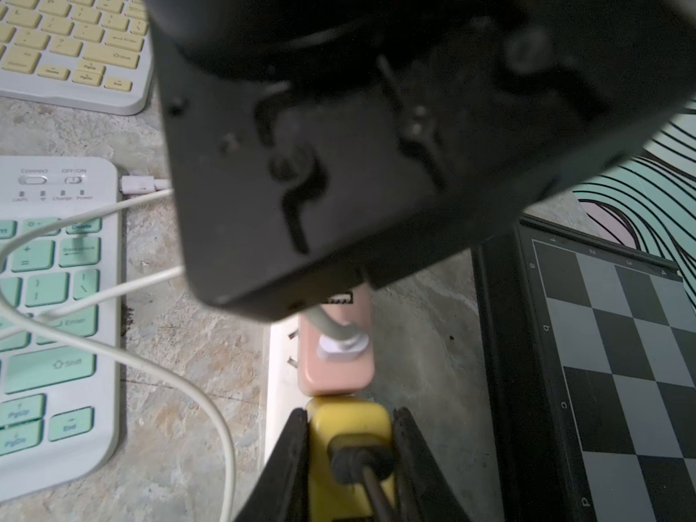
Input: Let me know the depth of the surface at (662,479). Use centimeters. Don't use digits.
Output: sixteen centimetres
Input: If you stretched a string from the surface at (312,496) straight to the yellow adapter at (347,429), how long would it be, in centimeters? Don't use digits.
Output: two centimetres
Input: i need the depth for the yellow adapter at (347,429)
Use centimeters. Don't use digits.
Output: eight centimetres
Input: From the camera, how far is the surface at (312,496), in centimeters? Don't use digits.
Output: eight centimetres
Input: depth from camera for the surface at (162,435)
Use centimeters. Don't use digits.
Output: thirteen centimetres
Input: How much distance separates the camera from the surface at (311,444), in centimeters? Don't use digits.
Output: eight centimetres
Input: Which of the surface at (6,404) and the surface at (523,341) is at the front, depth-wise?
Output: the surface at (6,404)
